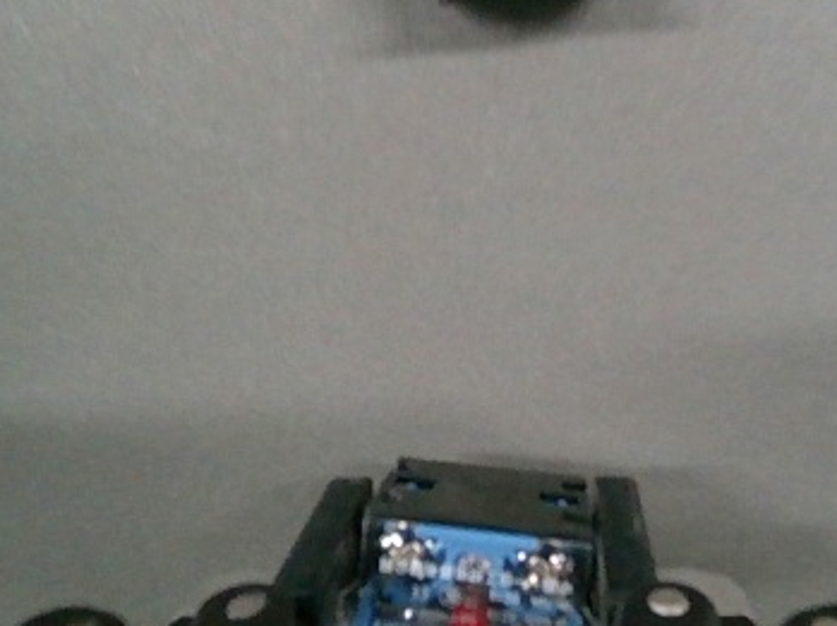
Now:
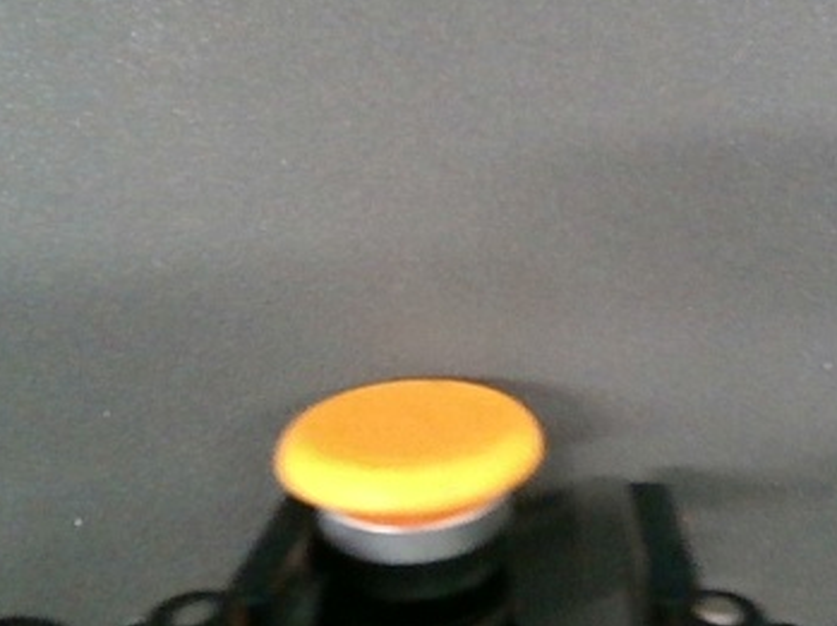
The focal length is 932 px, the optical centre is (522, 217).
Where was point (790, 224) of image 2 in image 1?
out of view
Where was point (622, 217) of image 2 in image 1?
out of view
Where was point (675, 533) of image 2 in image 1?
on the gripper
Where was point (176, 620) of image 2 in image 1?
on the gripper
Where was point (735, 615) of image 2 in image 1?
on the gripper
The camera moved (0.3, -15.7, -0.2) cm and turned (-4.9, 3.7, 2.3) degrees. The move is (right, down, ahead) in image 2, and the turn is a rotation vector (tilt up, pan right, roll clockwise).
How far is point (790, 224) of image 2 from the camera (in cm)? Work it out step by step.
Same point in image 1: out of view, so can't triangulate
Depth ≈ 15.7 cm
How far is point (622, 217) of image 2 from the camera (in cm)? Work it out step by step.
Same point in image 1: out of view, so can't triangulate
Depth ≈ 15.6 cm
